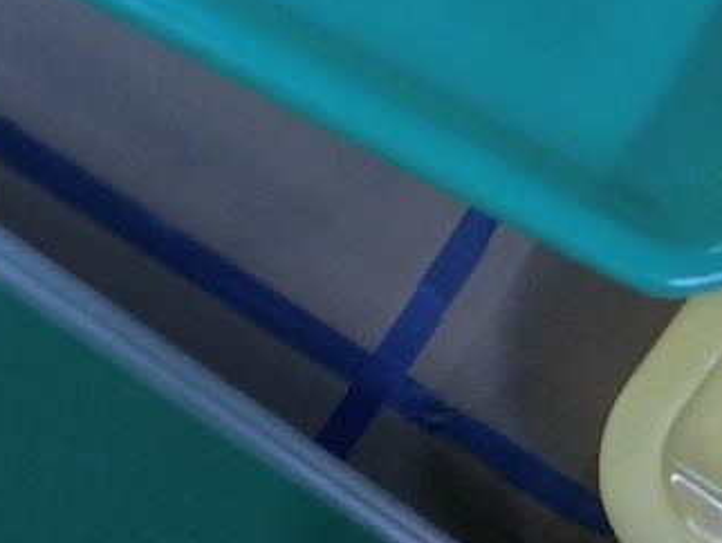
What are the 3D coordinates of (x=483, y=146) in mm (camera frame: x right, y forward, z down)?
(27, 235, -27)

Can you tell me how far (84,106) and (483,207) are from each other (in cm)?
10.0

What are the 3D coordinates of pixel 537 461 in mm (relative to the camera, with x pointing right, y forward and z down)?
(46, 277, 50)

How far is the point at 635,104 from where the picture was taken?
26.0 centimetres

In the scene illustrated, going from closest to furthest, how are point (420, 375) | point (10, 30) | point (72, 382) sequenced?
point (72, 382) → point (10, 30) → point (420, 375)

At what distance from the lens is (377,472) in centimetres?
27.3

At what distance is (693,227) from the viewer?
0.800 feet

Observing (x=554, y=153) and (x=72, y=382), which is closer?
(x=72, y=382)

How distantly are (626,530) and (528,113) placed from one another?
0.102 meters

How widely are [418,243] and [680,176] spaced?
0.063m

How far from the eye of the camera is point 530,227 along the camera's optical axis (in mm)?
234

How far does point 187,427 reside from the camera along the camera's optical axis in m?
0.193

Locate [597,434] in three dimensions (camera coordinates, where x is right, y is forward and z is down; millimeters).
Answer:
(61, 277, 42)

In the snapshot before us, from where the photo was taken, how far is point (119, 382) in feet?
0.624

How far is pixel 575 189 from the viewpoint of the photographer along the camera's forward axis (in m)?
0.241

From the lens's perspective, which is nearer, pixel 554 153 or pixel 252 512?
pixel 252 512

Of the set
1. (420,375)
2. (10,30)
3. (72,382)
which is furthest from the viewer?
(420,375)

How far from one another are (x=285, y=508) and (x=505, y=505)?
97mm

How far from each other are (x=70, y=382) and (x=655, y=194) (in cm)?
14.5

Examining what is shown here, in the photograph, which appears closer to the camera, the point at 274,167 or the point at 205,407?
the point at 205,407

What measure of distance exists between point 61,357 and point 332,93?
83 millimetres

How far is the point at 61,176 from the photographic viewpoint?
0.833 ft

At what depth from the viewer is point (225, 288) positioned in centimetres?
26.2
